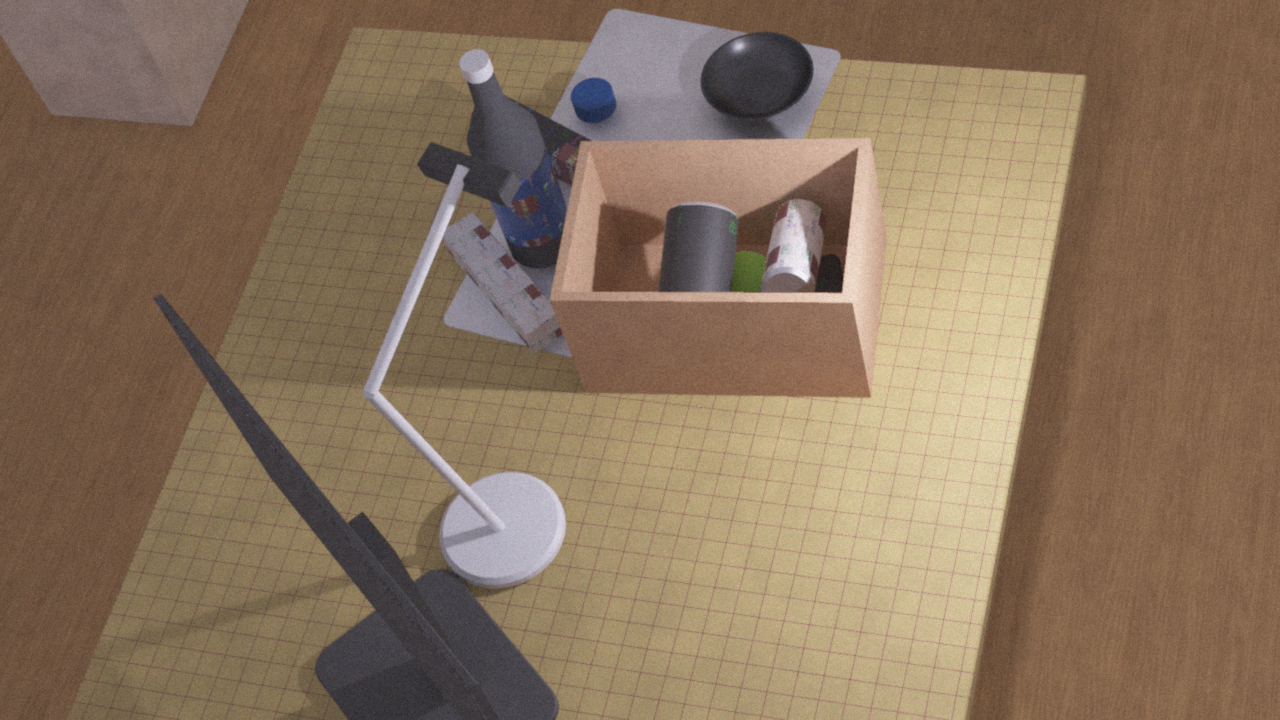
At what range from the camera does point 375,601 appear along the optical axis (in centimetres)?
197.5

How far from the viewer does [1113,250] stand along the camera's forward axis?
3343mm

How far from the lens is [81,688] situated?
2207mm

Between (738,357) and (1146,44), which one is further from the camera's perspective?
(1146,44)

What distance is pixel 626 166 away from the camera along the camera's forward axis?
2263 mm

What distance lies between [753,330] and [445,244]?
1.427 feet

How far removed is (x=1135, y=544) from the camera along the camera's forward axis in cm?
306.2

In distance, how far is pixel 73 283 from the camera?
146.16 inches

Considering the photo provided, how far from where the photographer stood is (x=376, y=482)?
2.277 metres

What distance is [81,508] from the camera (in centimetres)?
344.8

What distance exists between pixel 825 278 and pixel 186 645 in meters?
0.759

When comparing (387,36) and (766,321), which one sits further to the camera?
(387,36)

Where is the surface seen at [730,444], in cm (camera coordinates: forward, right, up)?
(222.0, 9.2, -8.6)

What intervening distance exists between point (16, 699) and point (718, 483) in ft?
5.021

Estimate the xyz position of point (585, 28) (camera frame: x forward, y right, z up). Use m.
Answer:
(3.811, -0.095, 0.579)

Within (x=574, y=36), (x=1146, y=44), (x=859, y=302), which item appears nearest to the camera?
(x=859, y=302)

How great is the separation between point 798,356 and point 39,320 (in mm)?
1911
